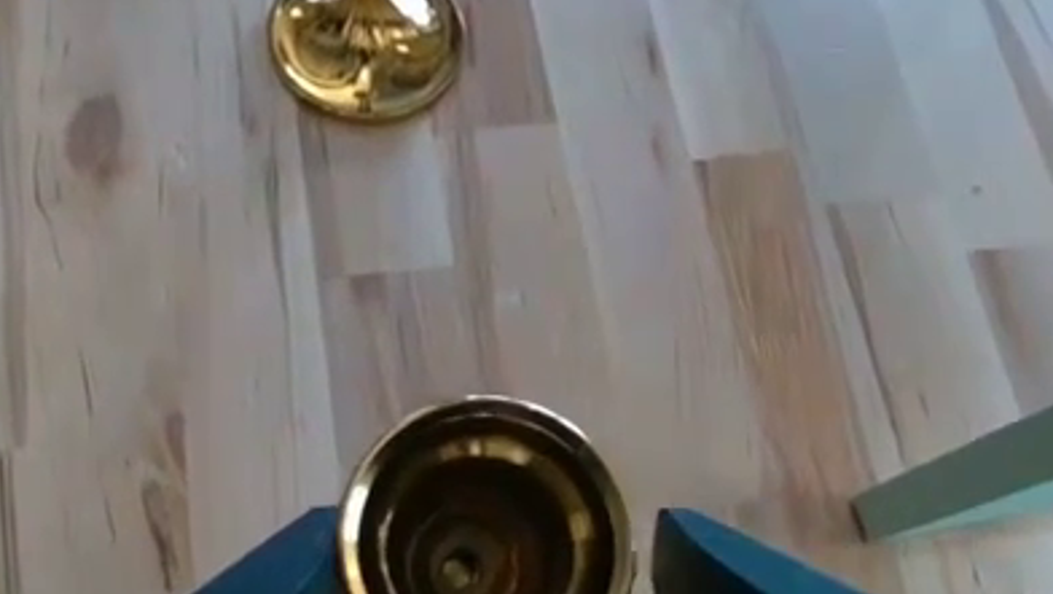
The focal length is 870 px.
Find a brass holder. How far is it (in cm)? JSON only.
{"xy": [484, 541], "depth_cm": 10.5}
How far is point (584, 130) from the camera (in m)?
0.298
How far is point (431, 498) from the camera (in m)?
0.102
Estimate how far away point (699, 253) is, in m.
0.289
